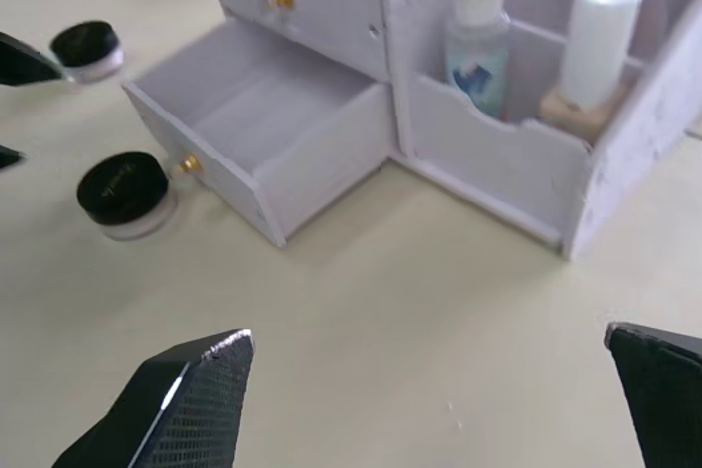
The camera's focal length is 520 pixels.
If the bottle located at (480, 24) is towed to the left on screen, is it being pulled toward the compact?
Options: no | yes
yes

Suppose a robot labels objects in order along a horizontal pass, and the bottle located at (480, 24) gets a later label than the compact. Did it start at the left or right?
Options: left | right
left

